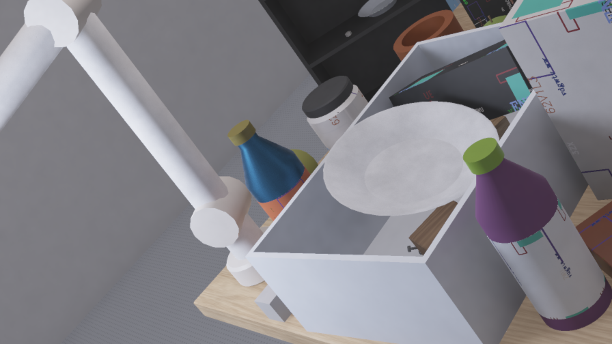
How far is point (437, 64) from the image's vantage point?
110.7 cm

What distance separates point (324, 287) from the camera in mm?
864

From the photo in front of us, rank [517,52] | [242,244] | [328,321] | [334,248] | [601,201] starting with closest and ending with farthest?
[517,52]
[601,201]
[328,321]
[334,248]
[242,244]

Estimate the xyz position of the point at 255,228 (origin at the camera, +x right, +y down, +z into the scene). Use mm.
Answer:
(-65, 73, 1113)

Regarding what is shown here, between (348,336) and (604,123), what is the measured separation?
1.119 feet

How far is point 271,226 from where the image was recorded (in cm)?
94.1

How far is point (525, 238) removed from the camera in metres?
0.690

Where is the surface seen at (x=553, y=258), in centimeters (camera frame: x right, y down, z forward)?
(20.0, 7.0, 70.0)

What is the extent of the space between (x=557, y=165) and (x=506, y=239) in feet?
0.601

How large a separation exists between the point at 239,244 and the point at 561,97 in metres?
0.477

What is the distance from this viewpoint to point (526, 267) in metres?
0.708

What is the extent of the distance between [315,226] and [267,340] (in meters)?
1.918

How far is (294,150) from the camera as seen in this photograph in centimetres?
121.0

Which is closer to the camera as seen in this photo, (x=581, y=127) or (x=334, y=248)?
(x=581, y=127)

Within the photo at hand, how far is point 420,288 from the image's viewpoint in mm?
756

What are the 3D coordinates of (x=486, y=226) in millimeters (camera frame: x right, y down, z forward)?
(146, 44, 700)

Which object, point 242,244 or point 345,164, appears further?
point 242,244

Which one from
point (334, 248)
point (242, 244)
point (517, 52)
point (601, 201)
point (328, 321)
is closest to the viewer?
point (517, 52)

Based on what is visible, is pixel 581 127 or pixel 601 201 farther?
pixel 601 201

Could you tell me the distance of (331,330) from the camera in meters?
0.930

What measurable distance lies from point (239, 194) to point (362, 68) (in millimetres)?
1580

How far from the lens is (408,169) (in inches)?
36.30

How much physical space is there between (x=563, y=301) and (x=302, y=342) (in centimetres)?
36.2
